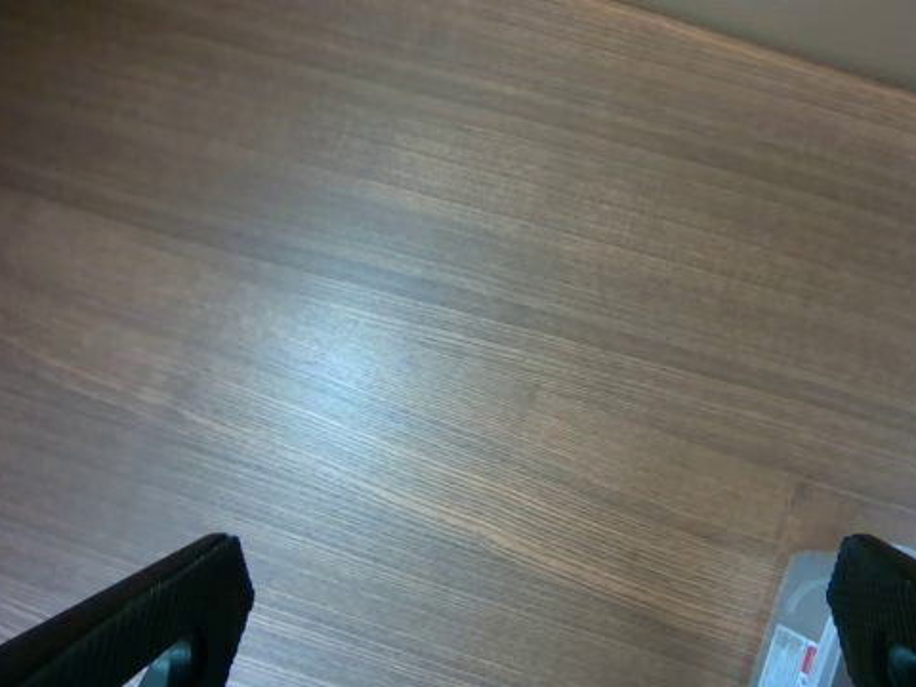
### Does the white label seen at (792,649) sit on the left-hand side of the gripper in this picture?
No.

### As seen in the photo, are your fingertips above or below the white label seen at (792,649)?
Above.

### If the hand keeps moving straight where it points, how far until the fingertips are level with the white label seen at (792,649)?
16.3cm.

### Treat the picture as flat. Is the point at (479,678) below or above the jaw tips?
Below.

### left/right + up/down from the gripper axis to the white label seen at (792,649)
Right by 13.9cm / down by 23.1cm.

